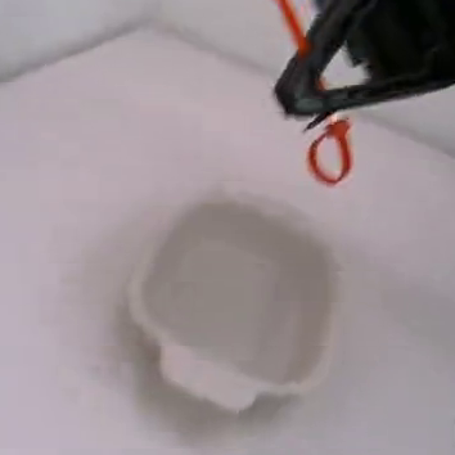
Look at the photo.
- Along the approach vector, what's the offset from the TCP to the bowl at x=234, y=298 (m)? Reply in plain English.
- 0.270 metres from the fingertips.
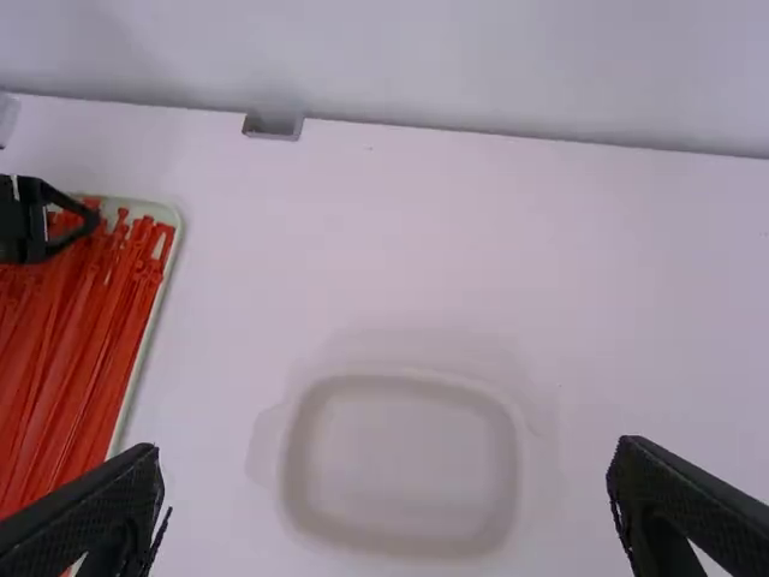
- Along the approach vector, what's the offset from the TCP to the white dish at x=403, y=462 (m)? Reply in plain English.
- 0.225 metres from the fingertips.
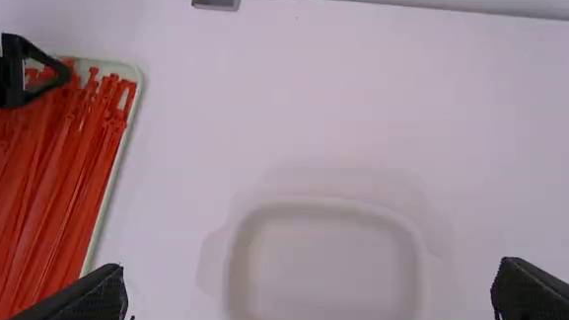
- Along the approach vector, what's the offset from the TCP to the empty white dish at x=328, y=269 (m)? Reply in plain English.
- 0.231 metres from the fingertips.
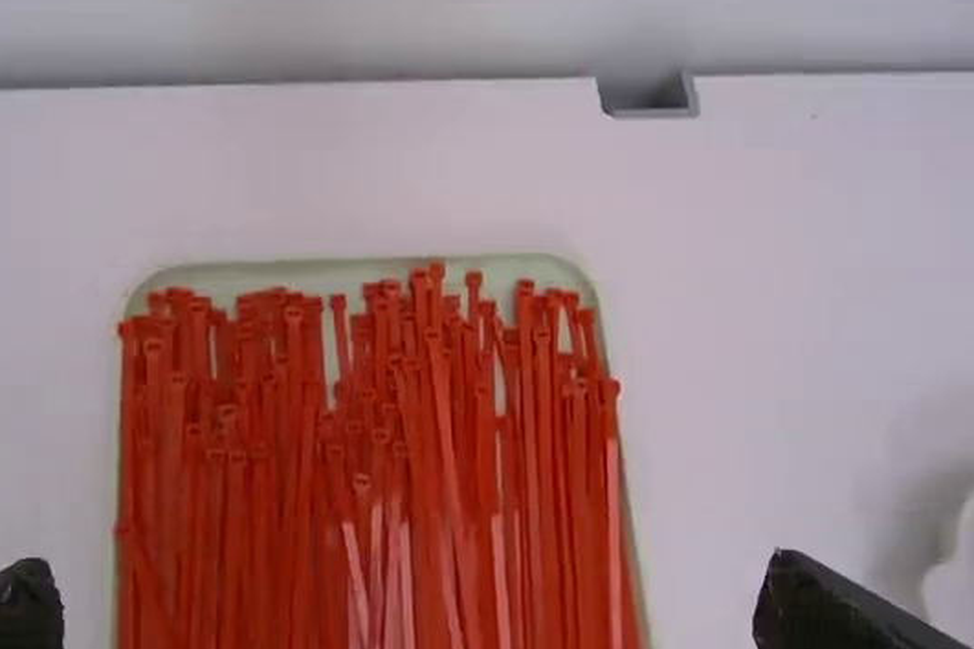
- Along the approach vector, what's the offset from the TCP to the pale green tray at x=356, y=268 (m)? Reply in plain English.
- 0.313 metres from the fingertips.
